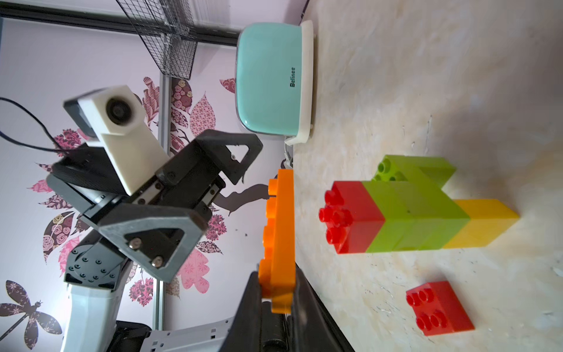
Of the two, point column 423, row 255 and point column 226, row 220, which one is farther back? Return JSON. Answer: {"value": "point column 226, row 220"}
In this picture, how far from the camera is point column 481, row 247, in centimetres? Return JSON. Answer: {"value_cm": 14.4}
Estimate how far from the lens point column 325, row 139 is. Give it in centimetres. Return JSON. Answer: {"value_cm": 42.1}
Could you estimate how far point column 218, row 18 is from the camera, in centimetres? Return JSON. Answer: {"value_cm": 66.5}
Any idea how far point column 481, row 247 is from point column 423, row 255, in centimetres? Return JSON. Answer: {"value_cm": 5.2}
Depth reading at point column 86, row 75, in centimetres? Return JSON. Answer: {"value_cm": 63.0}
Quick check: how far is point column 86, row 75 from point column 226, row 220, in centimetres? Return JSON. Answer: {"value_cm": 62.6}
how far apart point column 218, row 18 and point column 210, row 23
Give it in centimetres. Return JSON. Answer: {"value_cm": 3.8}
